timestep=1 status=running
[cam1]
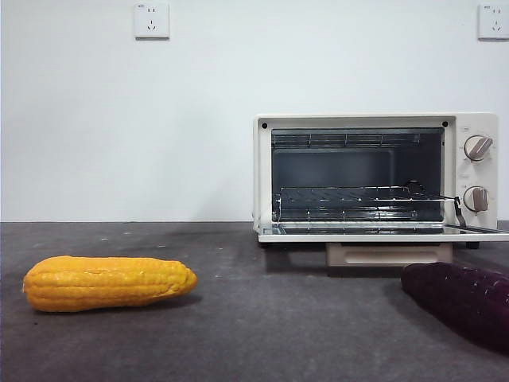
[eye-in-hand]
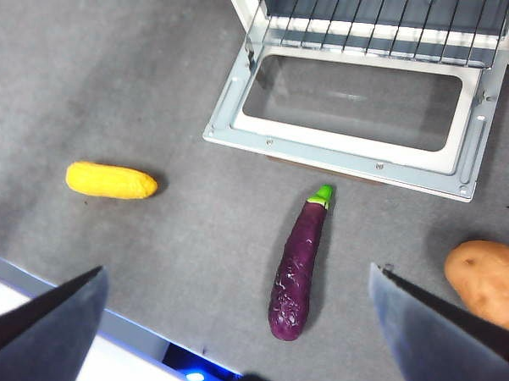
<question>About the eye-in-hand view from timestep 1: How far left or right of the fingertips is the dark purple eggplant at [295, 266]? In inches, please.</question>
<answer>right 2.0 in</answer>
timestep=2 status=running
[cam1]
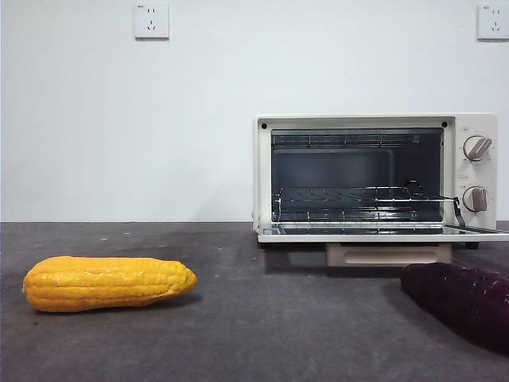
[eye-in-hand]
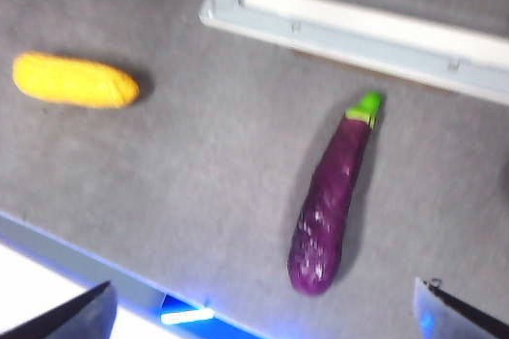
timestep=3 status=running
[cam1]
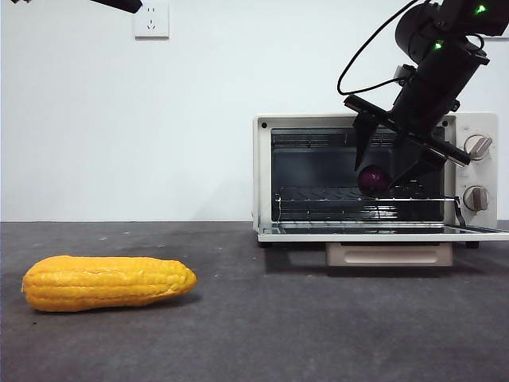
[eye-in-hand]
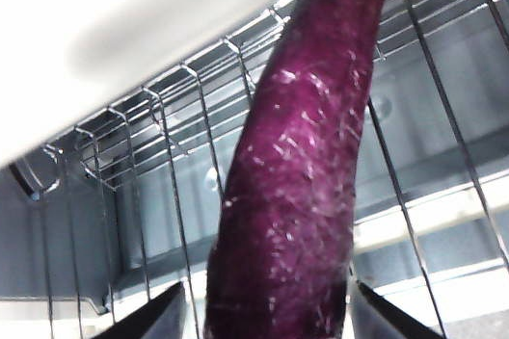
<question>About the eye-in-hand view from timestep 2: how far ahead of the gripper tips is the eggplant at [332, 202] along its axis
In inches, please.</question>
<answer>7.6 in</answer>
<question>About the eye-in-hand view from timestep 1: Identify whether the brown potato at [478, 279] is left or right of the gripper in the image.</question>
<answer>right</answer>
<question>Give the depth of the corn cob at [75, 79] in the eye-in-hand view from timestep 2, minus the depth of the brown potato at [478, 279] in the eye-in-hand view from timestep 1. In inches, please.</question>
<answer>2.9 in</answer>
